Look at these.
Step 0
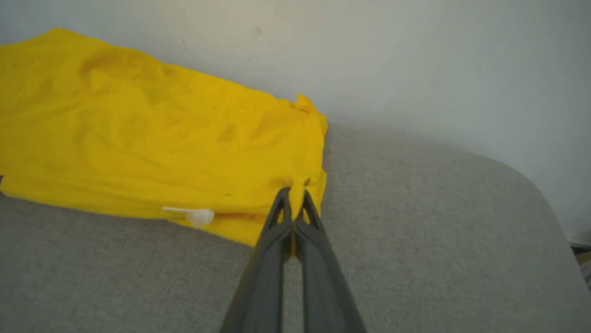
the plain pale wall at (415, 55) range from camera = 315 millimetres
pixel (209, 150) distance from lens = 214 millimetres
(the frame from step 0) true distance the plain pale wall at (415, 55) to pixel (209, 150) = 304 millimetres
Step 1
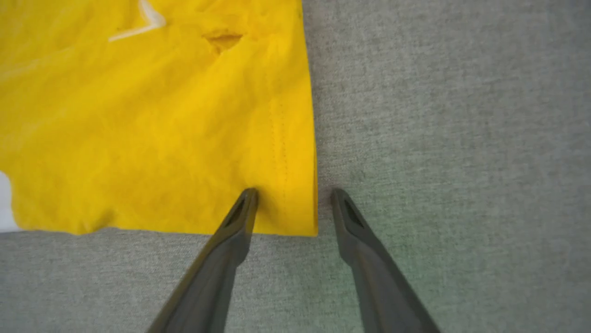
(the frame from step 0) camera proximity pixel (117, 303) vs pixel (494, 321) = pixel (117, 303)
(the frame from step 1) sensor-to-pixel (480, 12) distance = 93 millimetres
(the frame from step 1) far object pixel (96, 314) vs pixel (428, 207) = pixel (96, 314)
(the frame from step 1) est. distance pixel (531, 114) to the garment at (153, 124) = 164 millimetres
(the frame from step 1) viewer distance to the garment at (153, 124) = 102 millimetres
